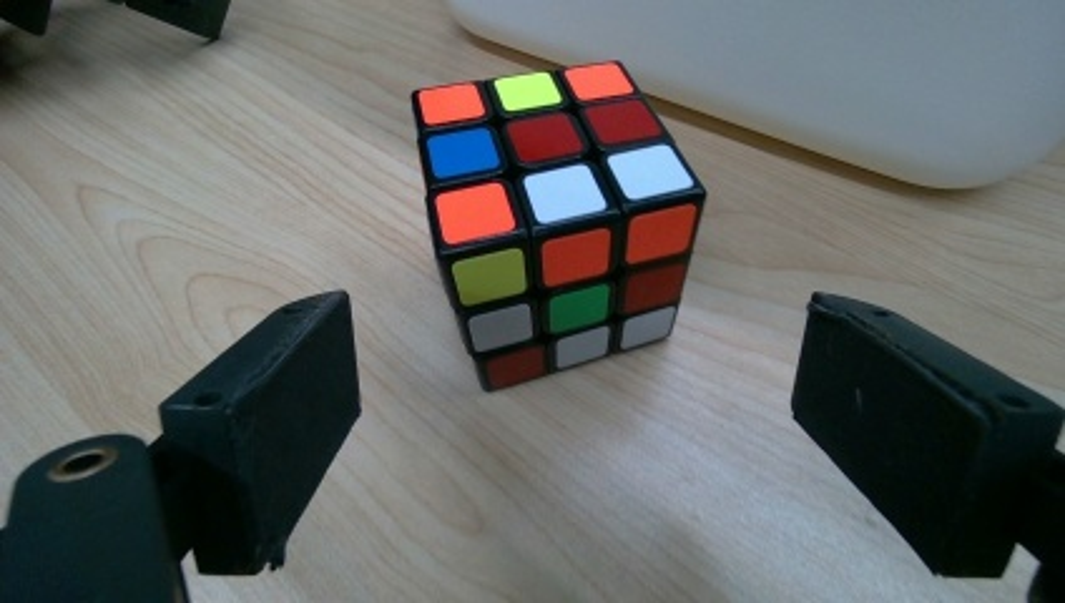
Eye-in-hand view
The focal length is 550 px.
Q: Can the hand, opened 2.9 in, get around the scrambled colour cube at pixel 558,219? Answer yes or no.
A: Yes.
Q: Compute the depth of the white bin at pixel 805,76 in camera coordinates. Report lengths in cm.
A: 17 cm.
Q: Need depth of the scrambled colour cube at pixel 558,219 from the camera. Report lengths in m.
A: 0.11 m.
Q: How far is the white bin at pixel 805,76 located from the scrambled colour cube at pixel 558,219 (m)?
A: 0.12 m.
